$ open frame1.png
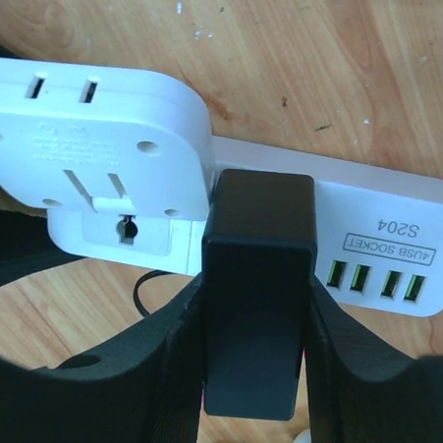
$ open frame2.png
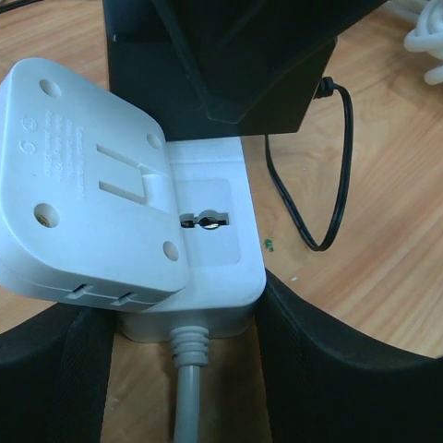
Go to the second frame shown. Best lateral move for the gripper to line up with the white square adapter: left.
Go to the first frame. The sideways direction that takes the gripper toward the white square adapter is left.
